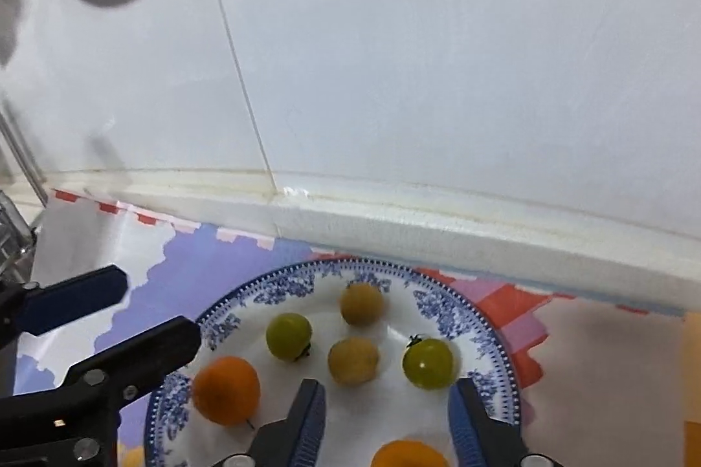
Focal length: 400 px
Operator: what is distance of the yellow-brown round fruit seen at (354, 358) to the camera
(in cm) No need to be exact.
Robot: 21 cm
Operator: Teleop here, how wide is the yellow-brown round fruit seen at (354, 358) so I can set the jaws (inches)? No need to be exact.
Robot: 1 in
